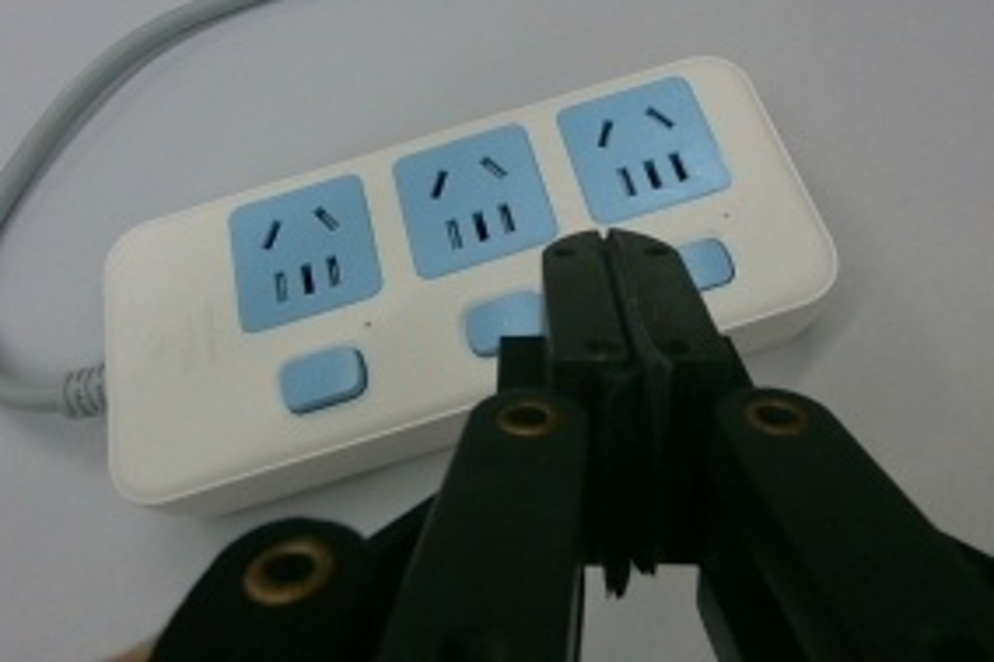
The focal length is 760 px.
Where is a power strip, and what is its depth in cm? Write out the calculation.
Pixel: (316, 302)
Edges: (109, 390), (799, 181)
Size in the image = sqrt((799 - 109)^2 + (390 - 181)^2) = 721 px
Physical size ≈ 16.5 cm
Distance = focal length * physical size / size in the image = 760 * 16.5 / 721 = 17.4 cm
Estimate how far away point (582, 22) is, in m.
0.241
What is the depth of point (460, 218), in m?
0.179
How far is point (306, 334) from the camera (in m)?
0.171
